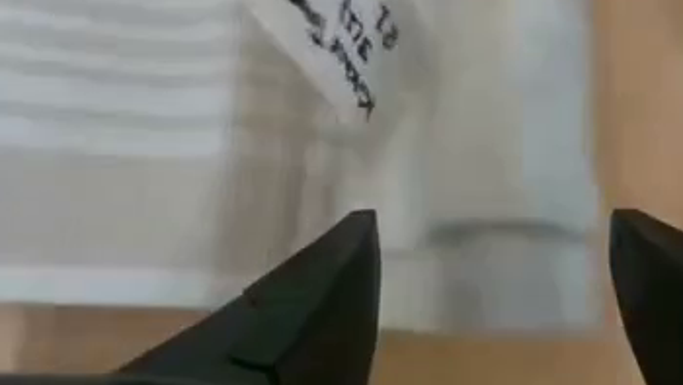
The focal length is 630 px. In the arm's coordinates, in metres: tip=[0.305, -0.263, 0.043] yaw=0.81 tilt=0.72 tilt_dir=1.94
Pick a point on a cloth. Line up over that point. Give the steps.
Cloth: pixel (80, 149)
Going straight down, the gripper lands at: (403, 271)
Gap right in the picture ≈ -0.076 m
Gap up in the picture ≈ 0.024 m
Picture right, in the arm's axes = (cos(yaw), sin(yaw)) = (cos(0.81), sin(0.81)) = (0.689, 0.724)
Picture up, in the arm's axes = (-sin(yaw), cos(yaw)) = (-0.724, 0.689)
Move = gap right × picture right + gap up × picture up = -0.076 × (0.689, 0.724) + 0.024 × (-0.724, 0.689) = (-0.070, -0.038) m
New position = tip + move = (0.305, -0.263) + (-0.070, -0.038) = (0.235, -0.301) m
Distance to move = √((-0.070)² + (-0.038)²) = 0.080 m
Lined up before the move (within 0.02 m)? 0.080 ≥ 0.02, so no
